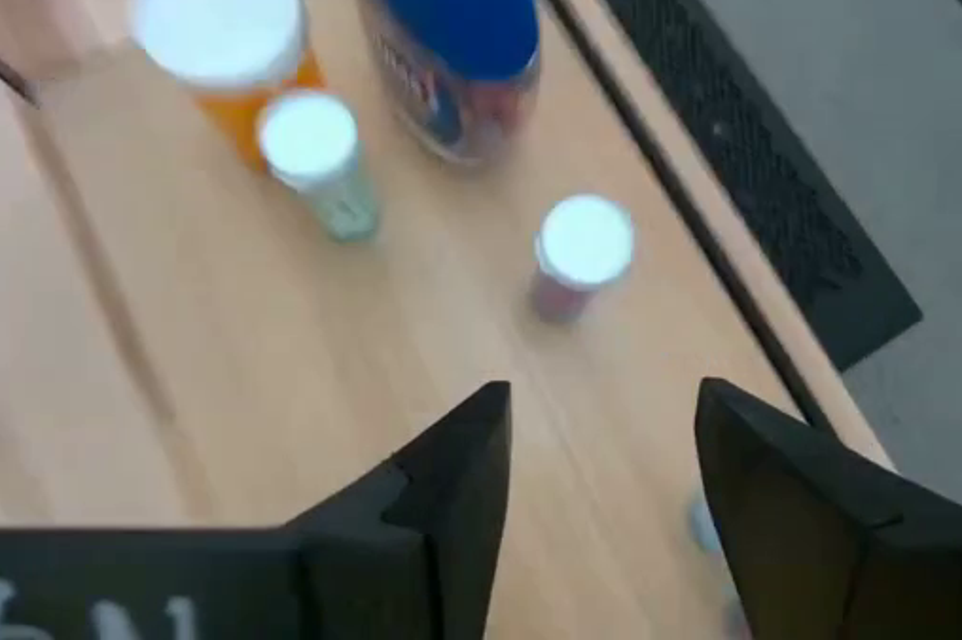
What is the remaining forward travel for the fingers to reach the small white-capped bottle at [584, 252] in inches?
about 2.7 inches
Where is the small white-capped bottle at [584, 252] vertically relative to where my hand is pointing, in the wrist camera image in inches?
0.3 inches up
